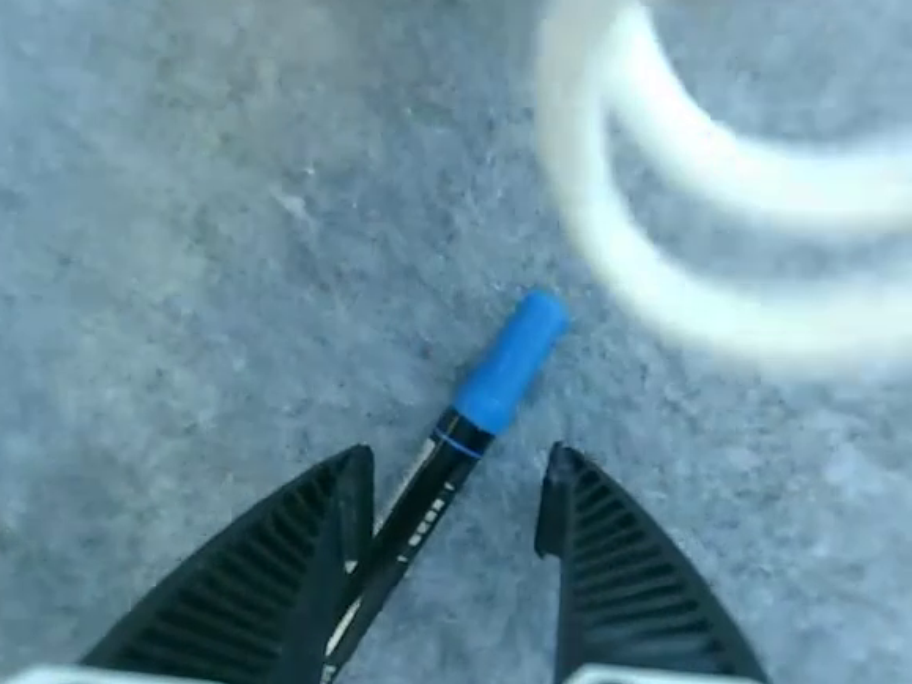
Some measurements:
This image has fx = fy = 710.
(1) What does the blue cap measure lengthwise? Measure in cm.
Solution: 2.7
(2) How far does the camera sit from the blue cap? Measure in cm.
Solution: 12.4
